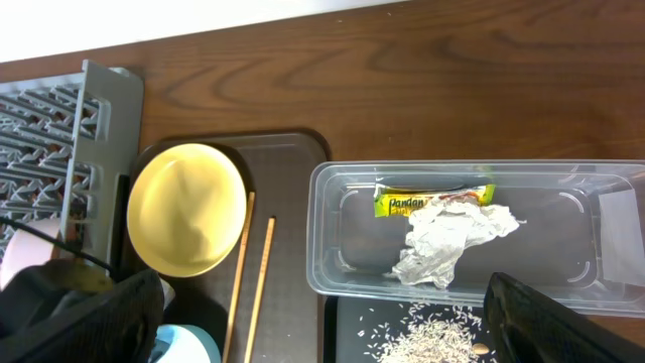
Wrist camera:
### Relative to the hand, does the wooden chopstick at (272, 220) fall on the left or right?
left

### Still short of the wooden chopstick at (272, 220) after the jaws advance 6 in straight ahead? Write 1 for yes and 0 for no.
1

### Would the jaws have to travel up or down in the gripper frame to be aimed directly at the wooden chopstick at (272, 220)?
down

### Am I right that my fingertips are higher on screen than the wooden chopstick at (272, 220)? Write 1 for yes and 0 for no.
0

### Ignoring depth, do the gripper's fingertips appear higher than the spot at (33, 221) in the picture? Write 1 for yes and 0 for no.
0

